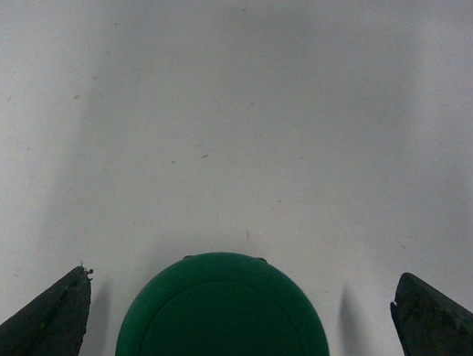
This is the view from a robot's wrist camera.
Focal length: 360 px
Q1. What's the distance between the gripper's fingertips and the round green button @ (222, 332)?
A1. 2.5 cm

